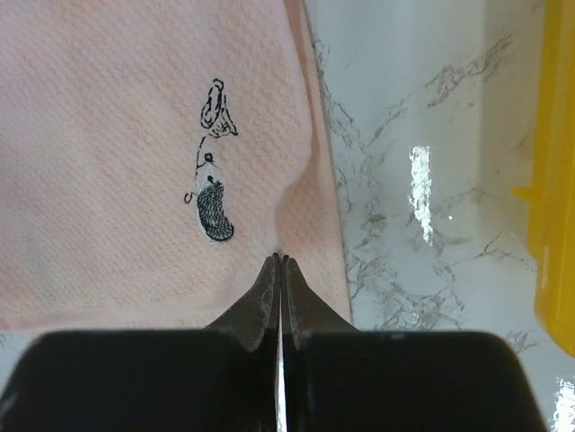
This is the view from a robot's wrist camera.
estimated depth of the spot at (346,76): 0.165 metres
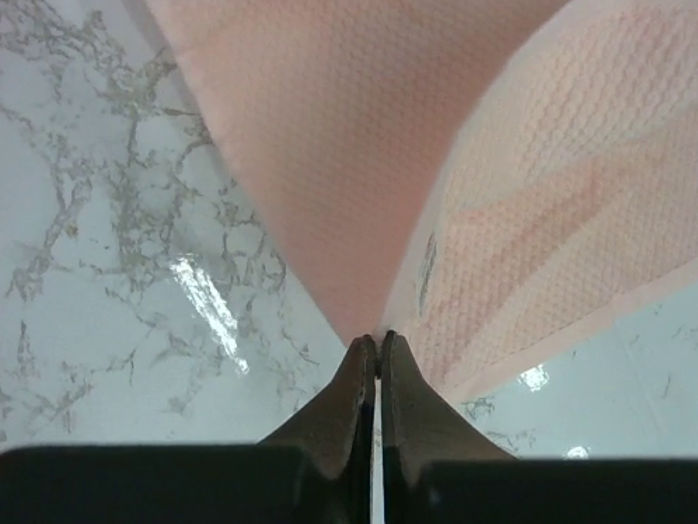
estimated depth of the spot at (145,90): 0.238 metres
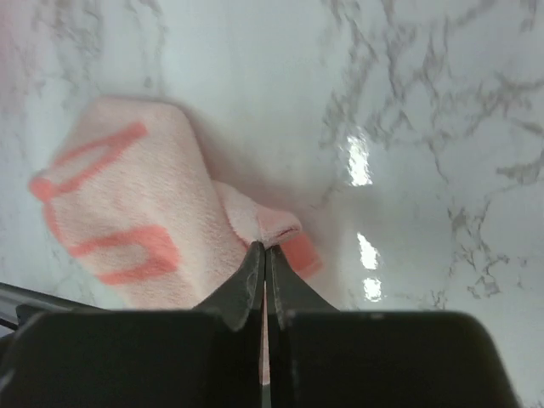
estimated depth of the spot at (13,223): 0.437 metres
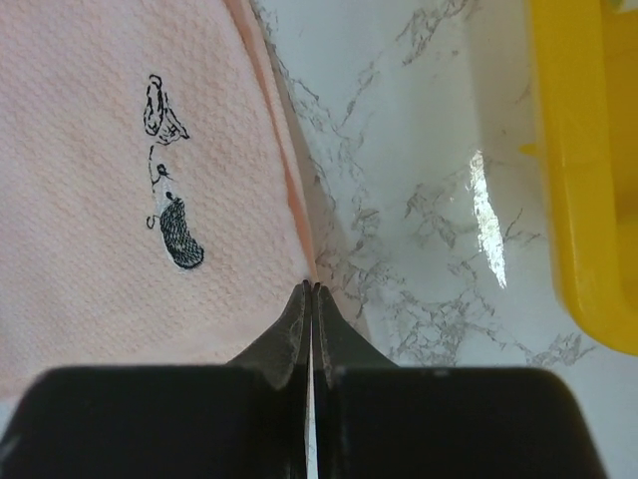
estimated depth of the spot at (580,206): 0.086 metres
